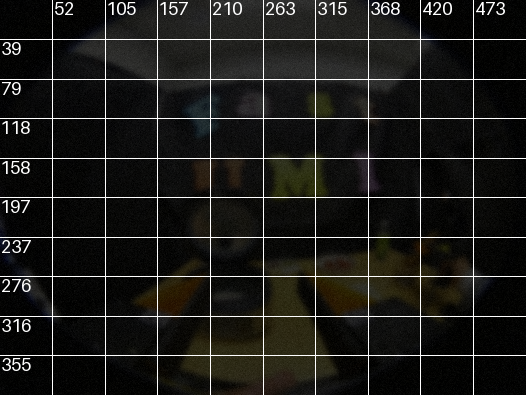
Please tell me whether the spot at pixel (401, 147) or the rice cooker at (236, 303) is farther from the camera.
The spot at pixel (401, 147)

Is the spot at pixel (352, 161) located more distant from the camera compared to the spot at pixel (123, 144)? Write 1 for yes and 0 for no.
1

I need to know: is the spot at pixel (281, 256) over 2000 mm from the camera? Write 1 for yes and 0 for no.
0

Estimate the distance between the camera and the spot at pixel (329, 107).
1019 mm

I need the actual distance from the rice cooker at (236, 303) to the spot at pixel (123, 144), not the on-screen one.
1039 mm

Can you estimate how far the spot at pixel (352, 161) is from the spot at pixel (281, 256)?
815 mm

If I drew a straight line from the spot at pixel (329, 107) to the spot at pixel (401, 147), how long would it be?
645 mm

